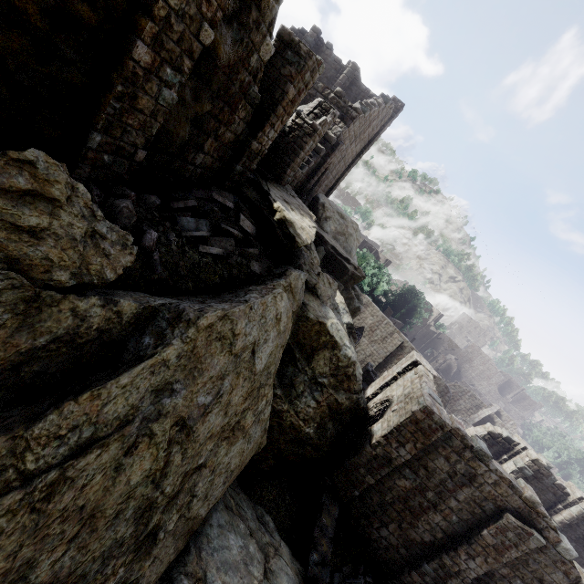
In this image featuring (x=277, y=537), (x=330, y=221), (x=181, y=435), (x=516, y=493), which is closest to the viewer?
(x=181, y=435)

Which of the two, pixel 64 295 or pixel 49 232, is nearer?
pixel 49 232

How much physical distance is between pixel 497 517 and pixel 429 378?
5.58 metres

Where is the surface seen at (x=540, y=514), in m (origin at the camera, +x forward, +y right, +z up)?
(10.88, 9.26, -8.28)

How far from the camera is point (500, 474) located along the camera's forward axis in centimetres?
1109

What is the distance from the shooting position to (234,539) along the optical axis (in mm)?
8266

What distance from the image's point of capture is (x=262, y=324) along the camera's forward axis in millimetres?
7348

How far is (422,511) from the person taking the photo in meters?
12.2

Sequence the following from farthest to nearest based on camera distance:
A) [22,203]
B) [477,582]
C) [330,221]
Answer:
[330,221] → [477,582] → [22,203]

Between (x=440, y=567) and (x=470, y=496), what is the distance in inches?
129

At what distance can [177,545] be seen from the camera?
22.0 ft

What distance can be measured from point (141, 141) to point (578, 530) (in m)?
31.4

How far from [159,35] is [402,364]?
16.5 metres

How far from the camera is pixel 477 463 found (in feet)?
37.0

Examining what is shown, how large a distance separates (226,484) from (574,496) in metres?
23.8

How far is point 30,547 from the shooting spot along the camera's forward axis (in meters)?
3.51

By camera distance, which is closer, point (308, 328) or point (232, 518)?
point (232, 518)

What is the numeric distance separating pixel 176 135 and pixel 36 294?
210 inches

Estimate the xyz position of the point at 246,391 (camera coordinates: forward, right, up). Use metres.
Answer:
(7.57, -1.17, -2.59)

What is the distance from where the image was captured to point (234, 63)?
704cm

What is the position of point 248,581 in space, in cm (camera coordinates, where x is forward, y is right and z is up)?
(774, -115, -768)

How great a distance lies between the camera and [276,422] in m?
10.6

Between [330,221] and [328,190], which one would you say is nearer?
[330,221]
